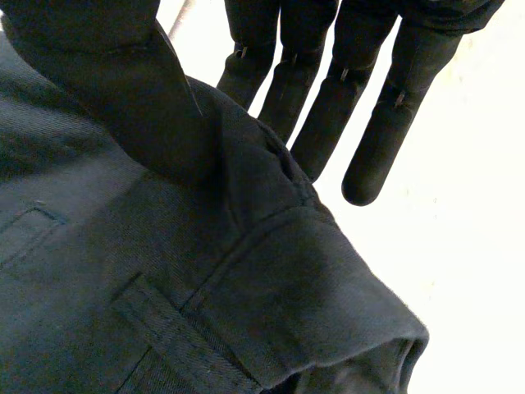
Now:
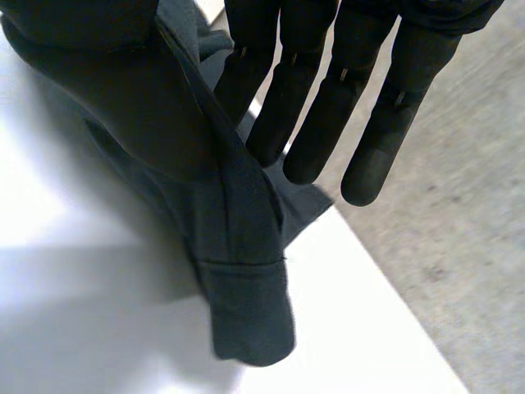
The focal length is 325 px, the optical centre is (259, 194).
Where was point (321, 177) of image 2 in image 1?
hidden
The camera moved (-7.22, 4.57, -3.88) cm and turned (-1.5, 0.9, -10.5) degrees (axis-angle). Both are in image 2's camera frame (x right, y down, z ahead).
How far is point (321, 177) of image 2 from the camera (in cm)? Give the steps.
Same point in image 1: hidden, so can't triangulate
Estimated depth ≈ 63.5 cm
